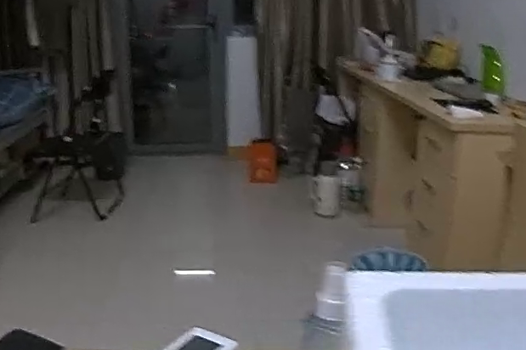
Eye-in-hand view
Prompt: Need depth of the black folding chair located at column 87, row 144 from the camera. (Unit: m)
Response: 2.831 metres

